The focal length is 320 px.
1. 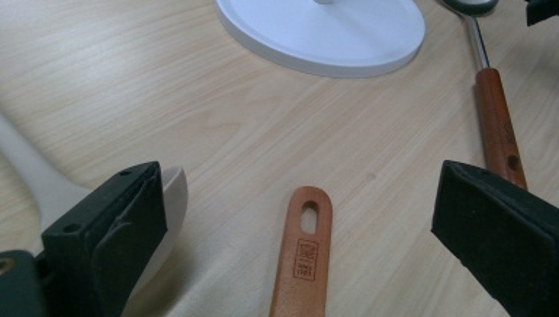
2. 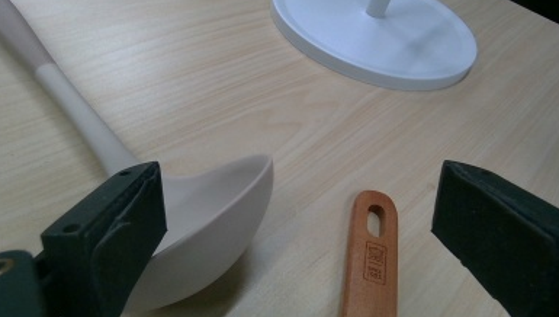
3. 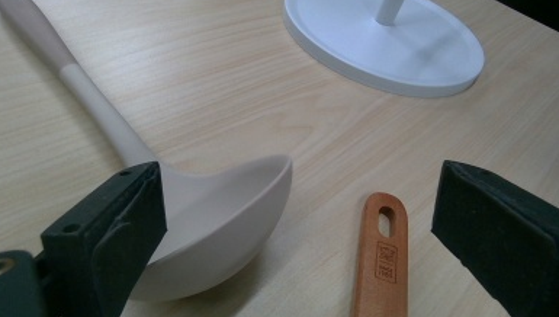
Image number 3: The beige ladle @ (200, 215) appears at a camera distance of 16.4 cm.
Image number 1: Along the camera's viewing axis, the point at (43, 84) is 20.9 cm out.
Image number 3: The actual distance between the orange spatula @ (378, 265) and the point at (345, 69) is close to 16.8 cm.
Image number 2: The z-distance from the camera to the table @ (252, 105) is 22.0 cm.
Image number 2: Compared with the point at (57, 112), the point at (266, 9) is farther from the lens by 12.0 cm.
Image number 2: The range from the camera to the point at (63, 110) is 17.3 cm.
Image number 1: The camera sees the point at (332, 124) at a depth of 22.9 cm.
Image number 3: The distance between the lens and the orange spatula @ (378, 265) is 15.9 cm.
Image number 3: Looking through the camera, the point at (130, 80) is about 21.7 cm away.
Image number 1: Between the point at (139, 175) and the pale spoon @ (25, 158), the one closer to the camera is the point at (139, 175).
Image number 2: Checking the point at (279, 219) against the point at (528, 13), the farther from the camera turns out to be the point at (528, 13).
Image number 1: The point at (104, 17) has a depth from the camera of 26.0 cm.
